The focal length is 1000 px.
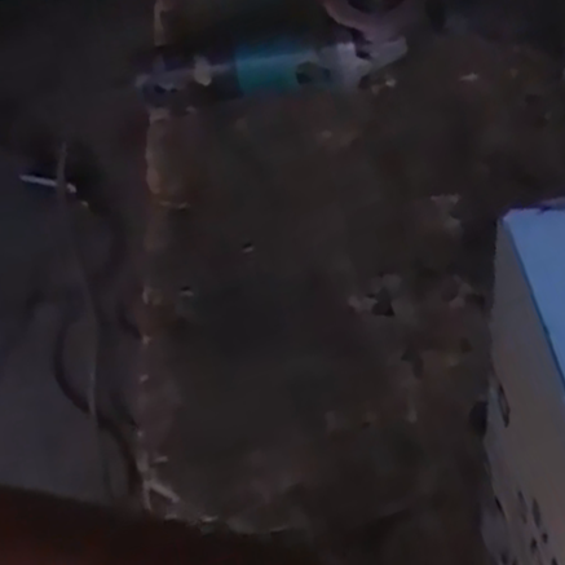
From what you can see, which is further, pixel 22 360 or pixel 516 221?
pixel 22 360

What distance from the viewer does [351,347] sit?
0.783m

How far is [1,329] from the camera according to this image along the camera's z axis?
192.1cm

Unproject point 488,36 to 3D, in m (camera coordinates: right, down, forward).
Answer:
(0.214, -0.255, 1.015)

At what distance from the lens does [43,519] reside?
0.329 m

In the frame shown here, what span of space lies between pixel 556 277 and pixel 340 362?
0.400 m

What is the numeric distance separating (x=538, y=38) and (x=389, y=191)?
0.892 feet

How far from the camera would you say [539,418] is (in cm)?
47.3

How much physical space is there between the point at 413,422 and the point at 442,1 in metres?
0.514

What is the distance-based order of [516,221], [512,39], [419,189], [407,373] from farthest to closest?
[512,39] → [419,189] → [407,373] → [516,221]

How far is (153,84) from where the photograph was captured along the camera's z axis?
0.951m

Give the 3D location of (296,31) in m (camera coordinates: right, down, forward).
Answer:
(0.014, -0.250, 0.974)

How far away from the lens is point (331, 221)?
879mm

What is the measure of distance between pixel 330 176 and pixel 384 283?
0.150 metres

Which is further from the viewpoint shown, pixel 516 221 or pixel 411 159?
pixel 411 159

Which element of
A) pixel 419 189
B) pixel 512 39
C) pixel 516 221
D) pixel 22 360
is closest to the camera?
pixel 516 221

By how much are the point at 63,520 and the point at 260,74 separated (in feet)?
2.240

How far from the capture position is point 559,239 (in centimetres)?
39.6

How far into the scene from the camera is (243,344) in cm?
79.5

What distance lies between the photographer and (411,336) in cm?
78.6

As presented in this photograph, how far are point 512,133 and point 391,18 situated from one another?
0.534 feet

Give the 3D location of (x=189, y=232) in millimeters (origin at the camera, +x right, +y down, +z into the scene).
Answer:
(-84, -46, 898)

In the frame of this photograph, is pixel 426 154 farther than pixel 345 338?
Yes
